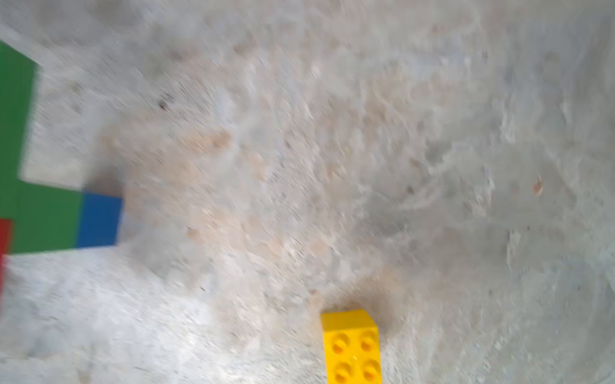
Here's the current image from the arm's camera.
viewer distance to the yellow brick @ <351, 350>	0.17 m.
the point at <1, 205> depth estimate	0.13 m.
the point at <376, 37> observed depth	0.23 m.
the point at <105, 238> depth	0.20 m.
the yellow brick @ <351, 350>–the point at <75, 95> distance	0.24 m.
